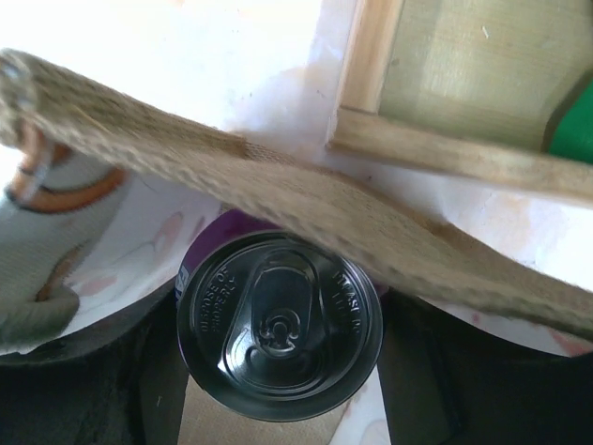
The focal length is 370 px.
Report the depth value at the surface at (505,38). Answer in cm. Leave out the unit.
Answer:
18.8
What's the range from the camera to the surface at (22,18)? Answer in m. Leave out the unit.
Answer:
0.191
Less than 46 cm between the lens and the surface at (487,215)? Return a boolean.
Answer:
true
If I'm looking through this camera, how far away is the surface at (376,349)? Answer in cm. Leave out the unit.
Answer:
10.2
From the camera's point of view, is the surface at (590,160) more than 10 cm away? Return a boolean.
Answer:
true
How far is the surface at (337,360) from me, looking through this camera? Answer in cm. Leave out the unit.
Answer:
10.1
